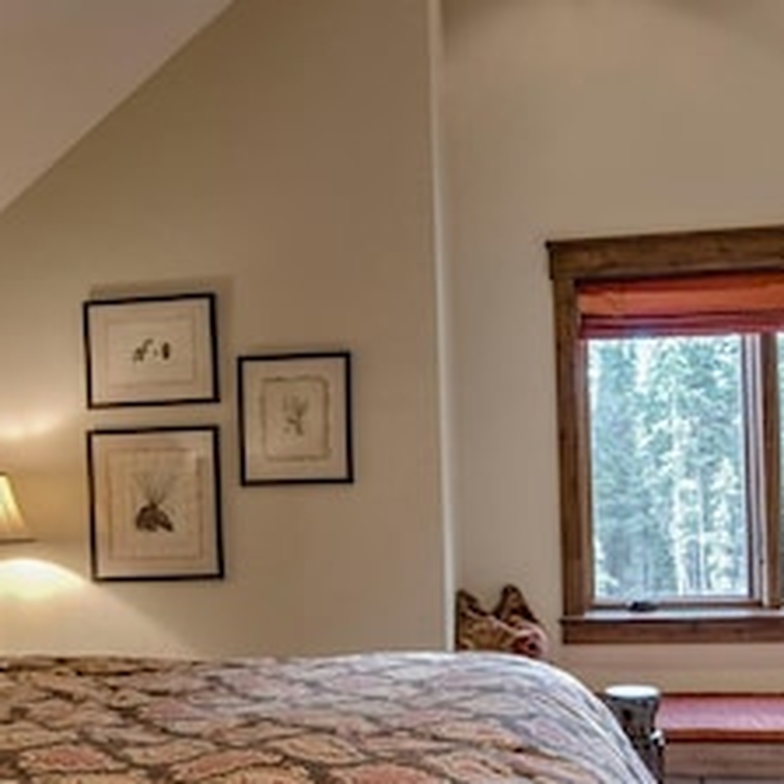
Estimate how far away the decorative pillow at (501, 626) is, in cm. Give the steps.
Edge pixels: (454, 632), (546, 632)
Actual size ≈ 33.4 cm
Size in the image = 546 − 454 = 92 px
Focal length ≈ 970 px
Distance = focal length × actual size / size in the image = 970 × 33.4 / 92 = 352.2 cm
